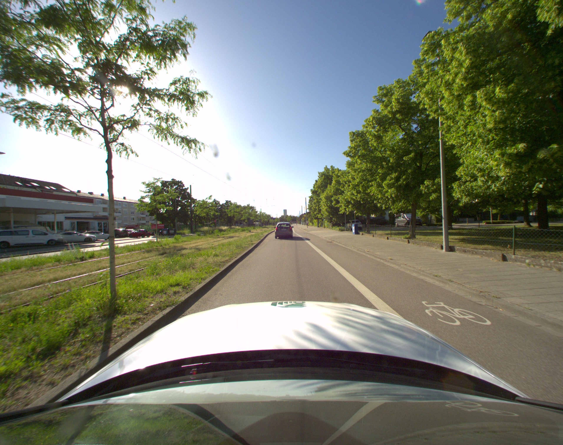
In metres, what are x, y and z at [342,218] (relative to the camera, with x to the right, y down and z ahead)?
(7.87, -0.35, 28.91)

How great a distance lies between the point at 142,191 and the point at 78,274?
577 inches

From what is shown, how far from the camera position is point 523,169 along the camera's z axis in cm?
448

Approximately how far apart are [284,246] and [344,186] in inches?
415

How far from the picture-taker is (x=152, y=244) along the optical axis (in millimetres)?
16351

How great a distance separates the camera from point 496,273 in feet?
16.8

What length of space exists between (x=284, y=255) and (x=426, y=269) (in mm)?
5377

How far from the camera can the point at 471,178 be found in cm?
655

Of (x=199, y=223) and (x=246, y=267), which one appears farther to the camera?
(x=199, y=223)

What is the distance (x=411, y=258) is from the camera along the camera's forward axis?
7.41 meters

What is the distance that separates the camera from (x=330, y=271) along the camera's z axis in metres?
6.43

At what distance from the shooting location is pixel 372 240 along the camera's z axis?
1389 centimetres

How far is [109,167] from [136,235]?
4340 centimetres

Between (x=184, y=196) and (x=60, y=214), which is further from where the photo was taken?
(x=184, y=196)

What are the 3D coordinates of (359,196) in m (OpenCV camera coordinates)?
(4.84, -1.60, 13.79)

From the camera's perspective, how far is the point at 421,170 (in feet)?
39.7

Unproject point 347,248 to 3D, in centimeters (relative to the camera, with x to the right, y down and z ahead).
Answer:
(354, 150, 1195)

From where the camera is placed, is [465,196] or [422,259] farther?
[465,196]

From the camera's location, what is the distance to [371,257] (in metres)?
8.52

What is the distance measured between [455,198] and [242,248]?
32.2 ft

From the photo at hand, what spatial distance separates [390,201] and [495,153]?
8691 mm

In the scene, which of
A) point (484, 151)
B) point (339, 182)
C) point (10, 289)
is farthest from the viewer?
point (339, 182)

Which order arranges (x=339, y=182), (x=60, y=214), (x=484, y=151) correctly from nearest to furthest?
(x=484, y=151) → (x=339, y=182) → (x=60, y=214)
